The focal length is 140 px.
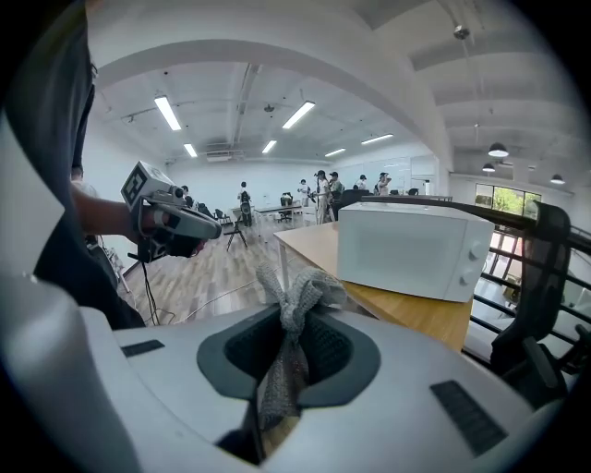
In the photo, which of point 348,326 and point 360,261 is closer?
point 348,326

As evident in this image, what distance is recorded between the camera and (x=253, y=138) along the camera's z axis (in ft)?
14.622

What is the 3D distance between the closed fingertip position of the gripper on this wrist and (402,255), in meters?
0.388

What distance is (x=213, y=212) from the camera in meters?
5.140

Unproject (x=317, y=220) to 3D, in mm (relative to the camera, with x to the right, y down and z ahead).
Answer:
(369, -234, 2201)

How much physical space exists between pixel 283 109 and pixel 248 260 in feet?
12.951

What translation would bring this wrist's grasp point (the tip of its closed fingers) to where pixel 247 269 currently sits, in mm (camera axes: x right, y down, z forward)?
(-758, 505, 2068)

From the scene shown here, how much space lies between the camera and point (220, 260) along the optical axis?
255.7 cm

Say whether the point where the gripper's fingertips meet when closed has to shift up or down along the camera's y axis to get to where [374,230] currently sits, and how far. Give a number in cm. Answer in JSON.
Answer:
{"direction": "up", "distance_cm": 6.6}

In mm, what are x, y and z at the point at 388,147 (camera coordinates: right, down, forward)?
(3410, -3175, 4003)

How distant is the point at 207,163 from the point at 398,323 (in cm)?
653.6

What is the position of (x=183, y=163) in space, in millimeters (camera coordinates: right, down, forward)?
(-4354, -2833, 4285)

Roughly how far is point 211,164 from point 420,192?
7.814 metres

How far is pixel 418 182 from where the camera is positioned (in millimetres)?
3647

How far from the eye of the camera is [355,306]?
1277 millimetres

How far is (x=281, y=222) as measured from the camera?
5.215 meters

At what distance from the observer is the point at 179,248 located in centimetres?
20.2

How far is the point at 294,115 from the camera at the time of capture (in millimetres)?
2536

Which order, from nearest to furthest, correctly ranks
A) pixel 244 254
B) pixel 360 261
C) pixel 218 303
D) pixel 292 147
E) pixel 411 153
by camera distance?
pixel 360 261
pixel 218 303
pixel 244 254
pixel 411 153
pixel 292 147

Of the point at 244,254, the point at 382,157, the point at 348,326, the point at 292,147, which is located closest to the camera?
the point at 348,326

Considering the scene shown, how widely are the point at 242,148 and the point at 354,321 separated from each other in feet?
20.428

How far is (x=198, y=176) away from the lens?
465.7 centimetres

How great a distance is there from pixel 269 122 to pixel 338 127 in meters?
2.367

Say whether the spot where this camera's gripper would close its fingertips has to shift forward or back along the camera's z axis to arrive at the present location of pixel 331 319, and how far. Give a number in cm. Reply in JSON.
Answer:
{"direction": "back", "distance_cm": 3.1}

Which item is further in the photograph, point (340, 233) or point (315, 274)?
point (340, 233)

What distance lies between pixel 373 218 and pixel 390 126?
207.15 inches

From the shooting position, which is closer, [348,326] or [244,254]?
[348,326]
